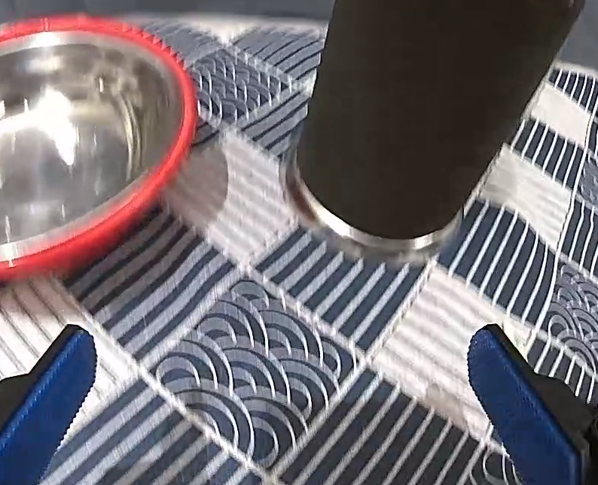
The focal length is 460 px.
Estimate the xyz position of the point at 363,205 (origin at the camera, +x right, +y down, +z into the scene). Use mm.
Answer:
(32, -18, 231)

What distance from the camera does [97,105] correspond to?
0.233m

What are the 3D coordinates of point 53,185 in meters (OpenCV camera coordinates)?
(-0.132, -0.029, 0.224)

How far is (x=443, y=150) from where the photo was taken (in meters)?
0.194

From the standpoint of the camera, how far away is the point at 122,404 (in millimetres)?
185

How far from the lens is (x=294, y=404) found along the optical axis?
0.657ft

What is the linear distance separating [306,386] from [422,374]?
5.9cm

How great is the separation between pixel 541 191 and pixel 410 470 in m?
0.230

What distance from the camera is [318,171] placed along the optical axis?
23.7 cm

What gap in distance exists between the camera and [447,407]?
211 millimetres

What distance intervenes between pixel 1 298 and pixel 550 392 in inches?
9.00

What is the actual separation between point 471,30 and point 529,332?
0.177 m

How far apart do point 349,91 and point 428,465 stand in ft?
0.572

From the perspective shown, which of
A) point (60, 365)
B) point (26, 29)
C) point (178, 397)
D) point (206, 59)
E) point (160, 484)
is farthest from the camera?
point (206, 59)

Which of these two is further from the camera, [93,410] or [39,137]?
[39,137]

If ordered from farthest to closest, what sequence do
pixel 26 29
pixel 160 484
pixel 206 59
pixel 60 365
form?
pixel 206 59 → pixel 26 29 → pixel 160 484 → pixel 60 365

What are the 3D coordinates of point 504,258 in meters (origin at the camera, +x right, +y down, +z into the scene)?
(0.129, 0.012, 0.271)

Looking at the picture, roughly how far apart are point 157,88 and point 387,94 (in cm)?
11.8

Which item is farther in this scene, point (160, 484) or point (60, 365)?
point (160, 484)

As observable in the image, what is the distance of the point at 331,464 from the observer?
188 millimetres

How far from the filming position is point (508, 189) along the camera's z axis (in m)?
0.307

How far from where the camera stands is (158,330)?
20.7 centimetres

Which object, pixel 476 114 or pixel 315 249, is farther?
pixel 315 249
